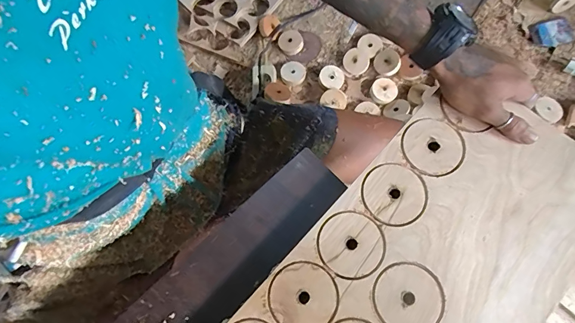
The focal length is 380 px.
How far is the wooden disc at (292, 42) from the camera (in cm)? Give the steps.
Edges: (277, 42), (303, 42)
True size ≈ 6.9 cm
Size in the image = 303 - 277 = 26 px
Distance from the camera = focal length · true size / size in the image = 380 · 6.9 / 26 = 100.8 cm
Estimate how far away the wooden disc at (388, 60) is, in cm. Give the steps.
Edges: (387, 48), (387, 76)
True size ≈ 7.0 cm
Size in the image = 76 - 48 = 28 px
Distance from the camera = focal length · true size / size in the image = 380 · 7.0 / 28 = 95.0 cm
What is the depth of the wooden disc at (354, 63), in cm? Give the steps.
Edges: (356, 47), (356, 76)
True size ≈ 7.2 cm
Size in the image = 76 - 47 = 29 px
Distance from the camera = focal length · true size / size in the image = 380 · 7.2 / 29 = 94.3 cm
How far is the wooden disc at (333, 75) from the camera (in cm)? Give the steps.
Edges: (318, 77), (344, 77)
True size ≈ 6.5 cm
Size in the image = 344 - 318 = 26 px
Distance from the camera = focal length · true size / size in the image = 380 · 6.5 / 26 = 95.0 cm
